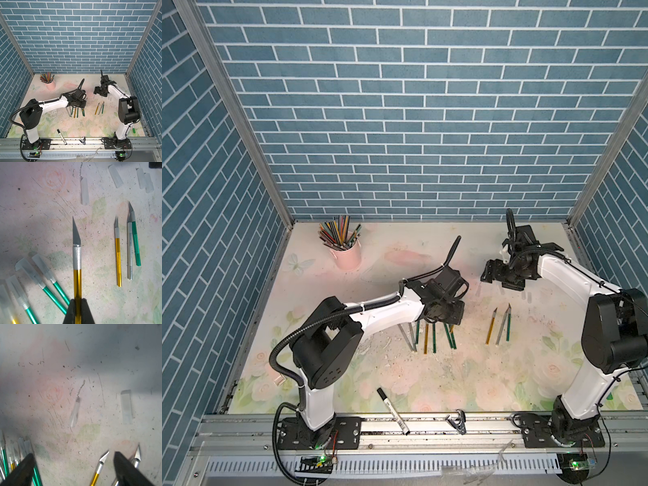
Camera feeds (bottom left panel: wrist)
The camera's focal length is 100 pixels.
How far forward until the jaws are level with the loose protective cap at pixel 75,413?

About 0.09 metres along the axis.

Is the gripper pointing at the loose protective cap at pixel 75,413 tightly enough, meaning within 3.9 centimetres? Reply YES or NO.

YES

